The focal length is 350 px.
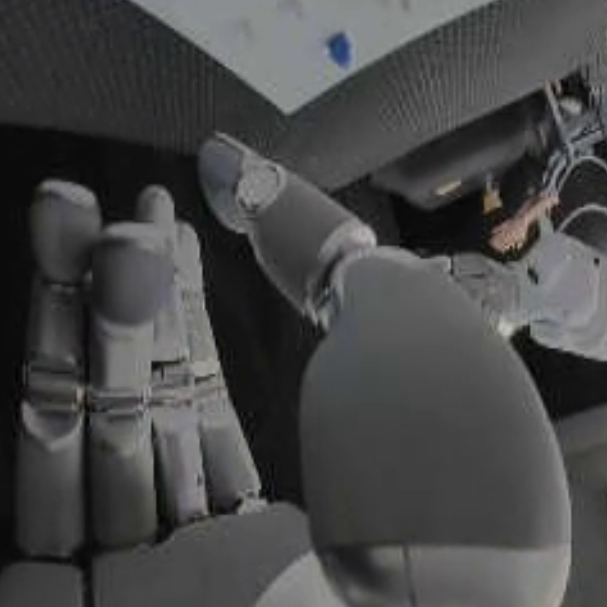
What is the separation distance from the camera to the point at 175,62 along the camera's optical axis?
0.242m

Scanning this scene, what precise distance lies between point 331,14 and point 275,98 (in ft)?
0.379

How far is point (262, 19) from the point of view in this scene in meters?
0.233

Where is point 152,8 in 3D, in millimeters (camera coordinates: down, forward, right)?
(-155, 180, -94)

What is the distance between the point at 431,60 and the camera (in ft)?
1.271

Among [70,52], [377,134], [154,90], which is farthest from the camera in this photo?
[377,134]

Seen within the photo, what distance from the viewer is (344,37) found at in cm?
28.1

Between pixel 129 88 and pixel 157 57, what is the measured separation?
0.119ft

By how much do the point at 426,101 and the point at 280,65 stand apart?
0.315m

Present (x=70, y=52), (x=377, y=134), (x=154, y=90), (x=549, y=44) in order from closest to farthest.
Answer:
(x=70, y=52) → (x=154, y=90) → (x=549, y=44) → (x=377, y=134)

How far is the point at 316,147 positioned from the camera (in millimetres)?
551

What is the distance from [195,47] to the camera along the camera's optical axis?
0.777 feet

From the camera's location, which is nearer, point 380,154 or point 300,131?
point 300,131

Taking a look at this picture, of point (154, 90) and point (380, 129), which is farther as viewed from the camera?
point (380, 129)

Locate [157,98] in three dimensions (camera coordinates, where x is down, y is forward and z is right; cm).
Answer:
(-15.0, 27.4, -12.9)

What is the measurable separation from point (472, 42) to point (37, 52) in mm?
458

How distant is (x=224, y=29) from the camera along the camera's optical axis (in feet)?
0.748

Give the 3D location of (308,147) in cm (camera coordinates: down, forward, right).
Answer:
(-20.1, 53.7, 1.1)

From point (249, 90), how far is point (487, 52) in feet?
1.111

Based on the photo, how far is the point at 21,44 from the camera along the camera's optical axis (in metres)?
0.147

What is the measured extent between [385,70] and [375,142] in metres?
0.244

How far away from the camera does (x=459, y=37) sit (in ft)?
1.148

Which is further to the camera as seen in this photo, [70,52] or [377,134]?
[377,134]
